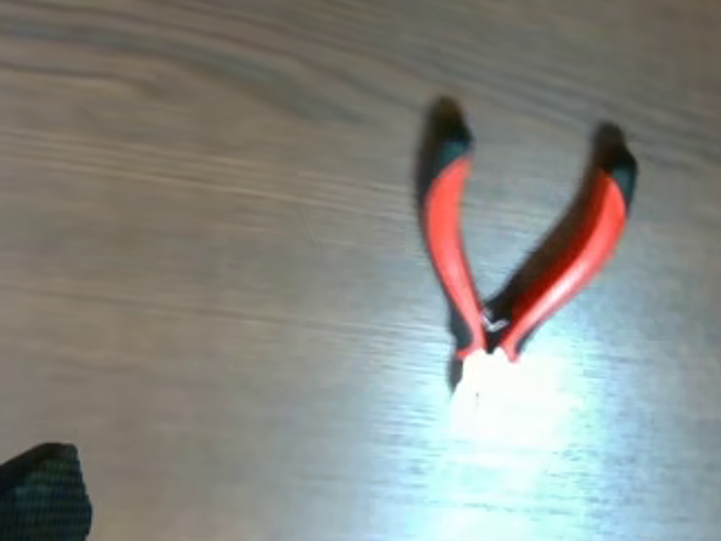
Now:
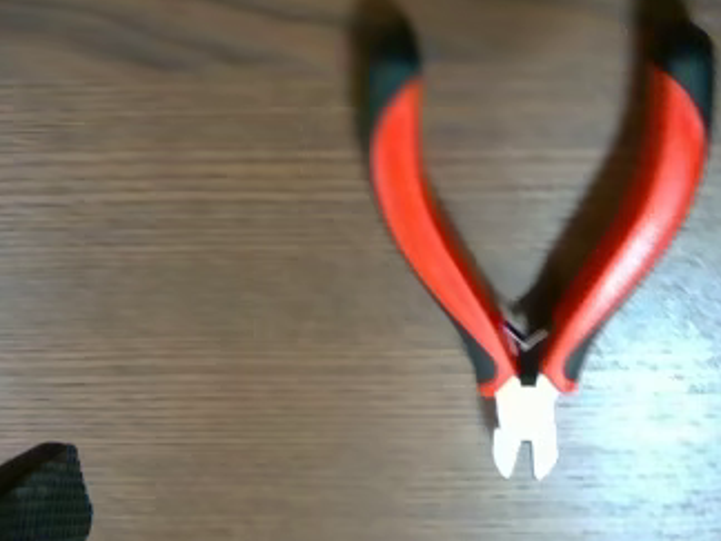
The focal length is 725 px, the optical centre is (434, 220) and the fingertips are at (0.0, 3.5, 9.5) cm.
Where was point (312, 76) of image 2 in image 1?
[396, 138]
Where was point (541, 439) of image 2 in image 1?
[487, 394]
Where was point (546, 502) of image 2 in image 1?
[473, 441]
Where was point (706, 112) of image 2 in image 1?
[627, 202]
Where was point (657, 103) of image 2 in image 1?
[600, 191]
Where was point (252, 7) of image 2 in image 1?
[369, 90]
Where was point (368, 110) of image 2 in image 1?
[432, 168]
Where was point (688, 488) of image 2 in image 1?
[570, 441]
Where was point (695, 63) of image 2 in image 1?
[626, 172]
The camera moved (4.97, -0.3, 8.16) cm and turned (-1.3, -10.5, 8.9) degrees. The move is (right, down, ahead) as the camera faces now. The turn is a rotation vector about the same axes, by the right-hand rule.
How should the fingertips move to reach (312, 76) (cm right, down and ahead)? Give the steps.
Same point in image 1: (396, 138)
Lens distortion: small
Corrected for the turn = (396, 138) rotated by (1.3, 10.5, -8.9) degrees = (515, 117)
Shift in x = 515 − 312 = 203 px
Pixels from centre = 515 − 434 = 81 px
Depth = (focal length × move right − pixels from centre × move ahead) / shift = (725 × 4.97 − 81 × 8.16) / 203 = (3603.25 − 660.96) / 203 = 2942.29 / 203 = 14.5 cm
Right of the camera = (x − centre x) × depth / focal length = (312 − 434) × 14.5 / 725 = -2.4 cm
Down from the camera = (y − centre y) × depth / focal length = (76 − 220) × 14.5 / 725 = -2.9 cm
Offset = (right, down, depth) − fingertips = (-2.4, -2.9, 14.5) − (0.0, 3.5, 9.5) = (-2.4, -6.4, 5.0) cm
Between the fingers? no
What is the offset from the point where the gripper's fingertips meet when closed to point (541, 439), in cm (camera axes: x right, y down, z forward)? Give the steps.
Same point in image 1: (487, 394)
Lens distortion: small
Corrected for the turn = (487, 394) rotated by (1.3, 10.5, -8.9) degrees = (649, 361)
Shift in x = 649 − 541 = 108 px
Pixels from centre = 649 − 434 = 215 px
Depth = (focal length × move right − pixels from centre × move ahead) / shift = (725 × 4.97 − 215 × 8.16) / 108 = (3603.25 − 1754.4) / 108 = 1848.85 / 108 = 17.1 cm
Right of the camera = (x − centre x) × depth / focal length = (541 − 434) × 17.1 / 725 = 2.5 cm
Down from the camera = (y − centre y) × depth / focal length = (439 − 220) × 17.1 / 725 = 5.2 cm
Offset = (right, down, depth) − fingertips = (2.5, 5.2, 17.1) − (0.0, 3.5, 9.5) = (2.5, 1.7, 7.6) cm
Between the fingers? no
